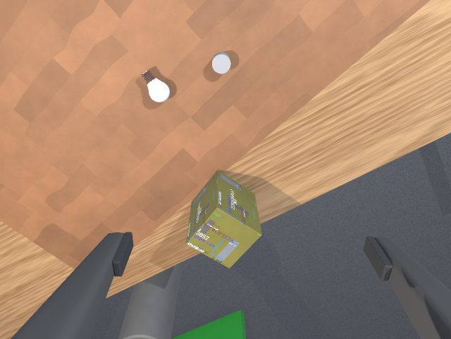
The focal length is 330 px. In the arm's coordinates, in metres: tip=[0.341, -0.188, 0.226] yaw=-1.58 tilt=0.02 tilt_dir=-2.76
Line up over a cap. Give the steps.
Cap: at (221, 63)
Spot straight below the gripper: (228, 71)
Gap right in the image ≈ -0.009 m
Gap up in the image ≈ 0.012 m
Image right, in the arm's axes = (cos(yaw), sin(yaw)) = (cos(-1.58), sin(-1.58)) = (-0.009, -1.000)
Image up, in the arm's axes = (-sin(yaw), cos(yaw)) = (1.000, -0.009)
Move = gap right × image right + gap up × image up = -0.009 × (-0.009, -1.000) + 0.012 × (1.000, -0.009) = (0.012, 0.009) m
Target = tip + move = (0.341, -0.188) + (0.012, 0.009) = (0.353, -0.179) m
Distance to move = √(0.012² + 0.009²) = 0.015 m
Lined up before the move (within 0.02 m)? 0.015 < 0.02, so yes
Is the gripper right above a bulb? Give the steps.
Bulb: at (156, 87)
Spot straight below the gripper: (228, 71)
Gap right in the image ≈ -0.079 m
Gap up in the image ≈ -0.015 m
Image right, in the arm's axes = (cos(yaw), sin(yaw)) = (cos(-1.58), sin(-1.58)) = (-0.009, -1.000)
Image up, in the arm's axes = (-sin(yaw), cos(yaw)) = (1.000, -0.009)
Move = gap right × image right + gap up × image up = -0.079 × (-0.009, -1.000) + (-0.015) × (1.000, -0.009) = (-0.014, 0.079) m
Target = tip + move = (0.341, -0.188) + (-0.014, 0.079) = (0.327, -0.109) m
Distance to move = √((-0.014)² + 0.079²) = 0.080 m
Lined up (within 0.02 m)? 0.080 ≥ 0.02, so no
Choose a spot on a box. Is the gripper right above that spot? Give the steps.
Box: at (223, 220)
Spot straight below the gripper: (228, 71)
Gap right in the image ≈ -0.004 m
Gap up in the image ≈ -0.139 m
Image right, in the arm's axes = (cos(yaw), sin(yaw)) = (cos(-1.58), sin(-1.58)) = (-0.009, -1.000)
Image up, in the arm's axes = (-sin(yaw), cos(yaw)) = (1.000, -0.009)
Move = gap right × image right + gap up × image up = -0.004 × (-0.009, -1.000) + (-0.139) × (1.000, -0.009) = (-0.139, 0.005) m
Target = tip + move = (0.341, -0.188) + (-0.139, 0.005) = (0.202, -0.183) m
Distance to move = √((-0.139)² + 0.005²) = 0.139 m
Lined up (within 0.02 m)? 0.139 ≥ 0.02, so no
